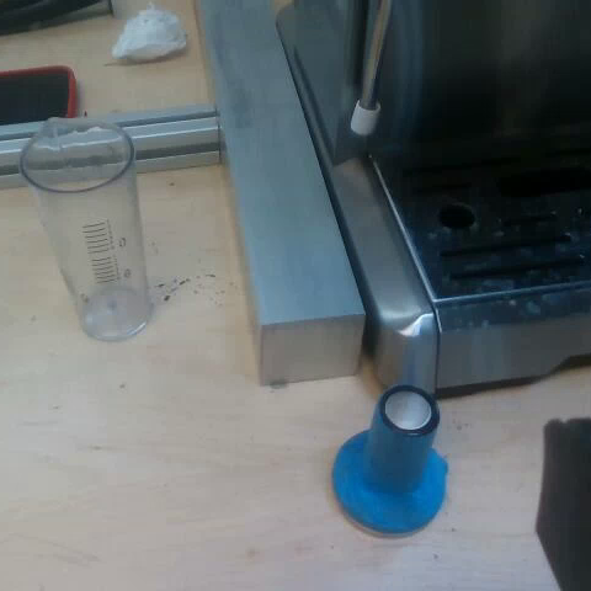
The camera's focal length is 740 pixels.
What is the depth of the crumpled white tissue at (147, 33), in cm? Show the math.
Actual span ≈ 5.2 cm
Endpoints: (120, 33), (186, 33)
Span in pixels = 186 − 120 = 66 px
Depth = focal length × actual span ÷ span in pixels = 740 × 5.2 ÷ 66 = 58.3 cm
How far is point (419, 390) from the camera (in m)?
0.301
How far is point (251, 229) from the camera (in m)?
0.393
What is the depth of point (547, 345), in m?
0.355
